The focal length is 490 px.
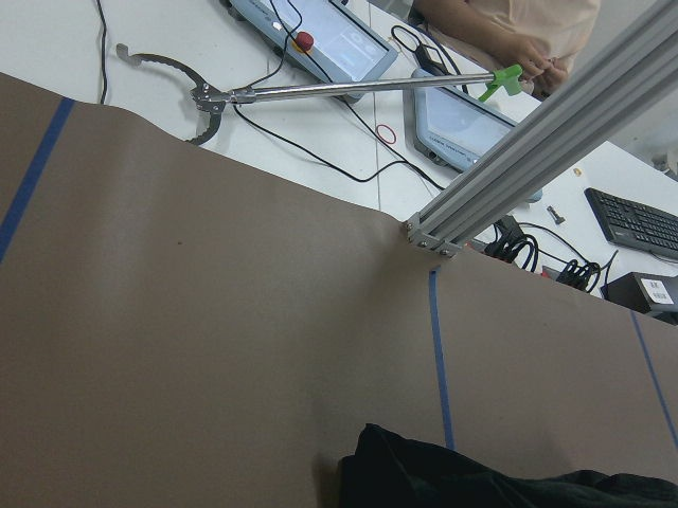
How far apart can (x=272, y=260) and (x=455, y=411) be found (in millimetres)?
231

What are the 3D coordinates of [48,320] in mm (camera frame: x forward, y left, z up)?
(343, 203, -44)

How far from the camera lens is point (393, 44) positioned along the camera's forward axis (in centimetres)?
104.0

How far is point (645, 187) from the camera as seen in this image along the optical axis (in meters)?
1.37

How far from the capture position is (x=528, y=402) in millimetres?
547

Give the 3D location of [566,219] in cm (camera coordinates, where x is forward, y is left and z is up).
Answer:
(103.1, -47.4, 7.8)

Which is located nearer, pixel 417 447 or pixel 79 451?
pixel 79 451

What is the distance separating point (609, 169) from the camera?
4.252ft

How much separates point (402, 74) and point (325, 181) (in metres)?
0.40

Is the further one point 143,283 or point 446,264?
point 446,264

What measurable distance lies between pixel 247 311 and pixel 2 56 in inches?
16.61

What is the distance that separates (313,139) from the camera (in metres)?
0.75

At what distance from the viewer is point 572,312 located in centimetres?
67.9

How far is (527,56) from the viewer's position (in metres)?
1.29

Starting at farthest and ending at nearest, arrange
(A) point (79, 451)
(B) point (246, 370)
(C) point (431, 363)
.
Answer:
(C) point (431, 363), (B) point (246, 370), (A) point (79, 451)

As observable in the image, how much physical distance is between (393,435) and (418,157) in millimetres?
581

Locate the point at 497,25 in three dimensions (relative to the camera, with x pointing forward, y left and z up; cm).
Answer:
(134.2, -43.1, 63.1)

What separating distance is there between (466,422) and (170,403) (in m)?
0.28

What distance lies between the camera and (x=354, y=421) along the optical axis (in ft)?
1.39

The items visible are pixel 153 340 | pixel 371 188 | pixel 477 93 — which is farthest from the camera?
pixel 477 93

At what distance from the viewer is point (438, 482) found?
1.240 ft

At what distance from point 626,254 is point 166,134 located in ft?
3.34
